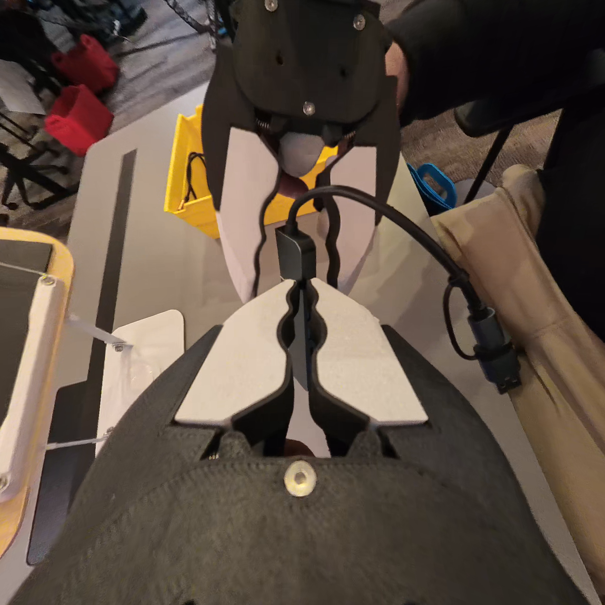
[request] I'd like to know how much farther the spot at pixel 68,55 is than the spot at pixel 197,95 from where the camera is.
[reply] 171.5 centimeters
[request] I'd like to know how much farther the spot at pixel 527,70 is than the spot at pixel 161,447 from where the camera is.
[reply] 18.6 centimeters
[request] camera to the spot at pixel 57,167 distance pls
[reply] 216.3 centimeters
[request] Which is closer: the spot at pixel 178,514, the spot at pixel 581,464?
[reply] the spot at pixel 178,514
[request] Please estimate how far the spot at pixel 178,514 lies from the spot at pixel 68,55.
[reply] 393.3 centimeters
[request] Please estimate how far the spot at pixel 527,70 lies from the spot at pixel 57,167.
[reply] 314.2 centimeters
